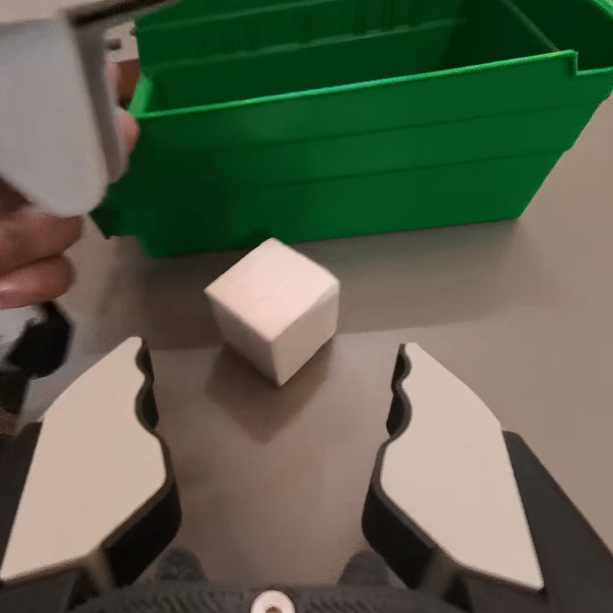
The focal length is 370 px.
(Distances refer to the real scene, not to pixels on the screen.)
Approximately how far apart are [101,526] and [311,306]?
0.135 m

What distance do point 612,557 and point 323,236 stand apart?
0.771 feet

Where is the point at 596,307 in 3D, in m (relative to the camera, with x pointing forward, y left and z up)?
(0.232, -0.165, -0.004)

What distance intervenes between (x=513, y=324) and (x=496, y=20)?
0.234 metres

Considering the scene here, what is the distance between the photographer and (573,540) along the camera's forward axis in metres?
0.064

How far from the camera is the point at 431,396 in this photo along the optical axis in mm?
100

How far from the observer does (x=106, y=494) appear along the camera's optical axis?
0.207ft

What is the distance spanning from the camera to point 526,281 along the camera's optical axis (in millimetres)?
247

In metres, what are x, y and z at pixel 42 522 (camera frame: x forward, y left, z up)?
(0.057, 0.047, -0.038)

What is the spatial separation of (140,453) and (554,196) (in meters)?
0.323

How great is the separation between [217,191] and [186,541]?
0.634 feet

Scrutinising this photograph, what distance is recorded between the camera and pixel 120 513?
0.060 m

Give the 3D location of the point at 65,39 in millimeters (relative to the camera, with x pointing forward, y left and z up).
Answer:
(97, 60, 65)

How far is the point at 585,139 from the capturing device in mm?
335

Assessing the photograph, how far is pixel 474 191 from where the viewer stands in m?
0.255

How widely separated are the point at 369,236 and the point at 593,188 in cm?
16.3

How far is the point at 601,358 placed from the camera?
0.211 metres

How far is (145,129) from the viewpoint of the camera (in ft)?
0.645
